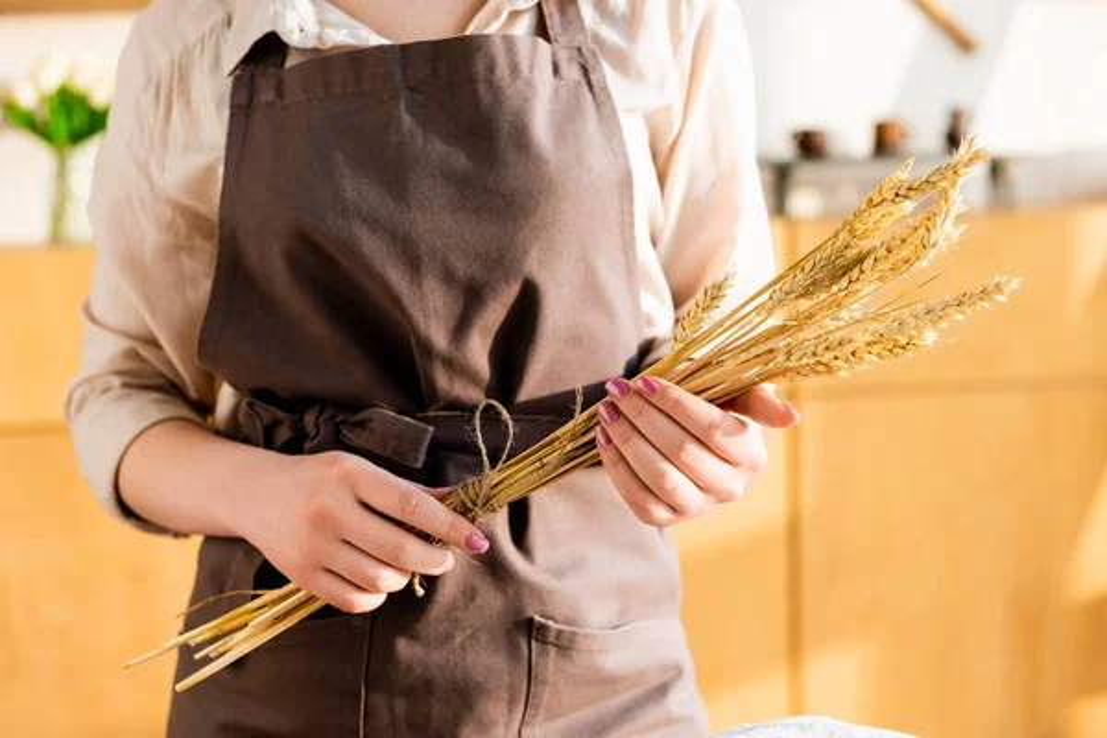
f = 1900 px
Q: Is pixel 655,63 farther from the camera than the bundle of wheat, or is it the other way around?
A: pixel 655,63
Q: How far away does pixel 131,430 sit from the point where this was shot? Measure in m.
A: 1.56 m
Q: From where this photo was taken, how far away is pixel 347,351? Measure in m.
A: 1.45 m
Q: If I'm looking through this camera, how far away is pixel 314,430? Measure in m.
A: 1.49 m
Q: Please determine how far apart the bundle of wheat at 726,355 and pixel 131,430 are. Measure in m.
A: 0.55 m
